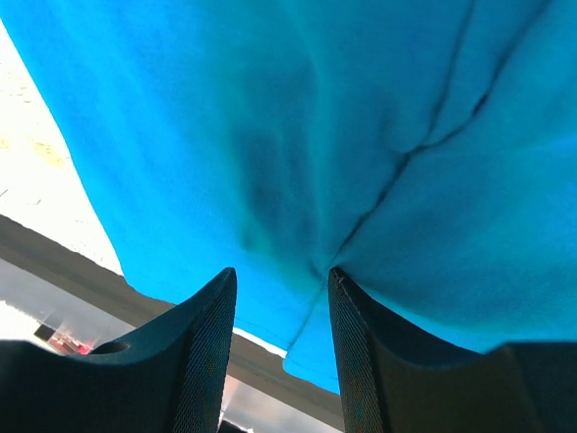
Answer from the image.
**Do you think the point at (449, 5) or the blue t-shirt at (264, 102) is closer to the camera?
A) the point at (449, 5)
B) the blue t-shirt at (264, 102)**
A)

